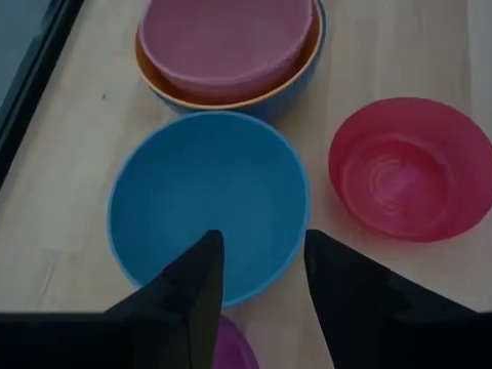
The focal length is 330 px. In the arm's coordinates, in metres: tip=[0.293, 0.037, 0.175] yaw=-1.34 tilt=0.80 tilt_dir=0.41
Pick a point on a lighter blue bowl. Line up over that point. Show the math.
Lighter blue bowl: pixel (210, 205)
Where the gripper would land: (291, 303)
Error right in the picture ≈ -0.068 m
Error up in the picture ≈ 0.087 m
Picture right, in the arm's axes = (cos(yaw), sin(yaw)) = (cos(-1.34), sin(-1.34)) = (0.229, -0.973)
Picture up, in the arm's axes = (-sin(yaw), cos(yaw)) = (0.973, 0.229)
Move = error right × picture right + error up × picture up = -0.068 × (0.229, -0.973) + 0.087 × (0.973, 0.229) = (0.069, 0.086) m
Goal = tip + move = (0.293, 0.037) + (0.069, 0.086) = (0.362, 0.123) m
Distance to move = √(0.069² + 0.086²) = 0.110 m
Lined up before the move (within 0.02 m)? 0.110 ≥ 0.02, so no
